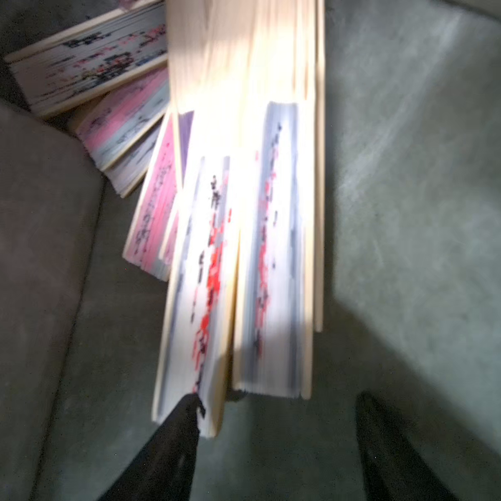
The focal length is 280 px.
Compute the left/right, up/down and forward/back components of the move to the folding fans located at column 260, row 259, in the hand frame.
0.7 centimetres left, 3.8 centimetres up and 2.8 centimetres forward from the fingertips.

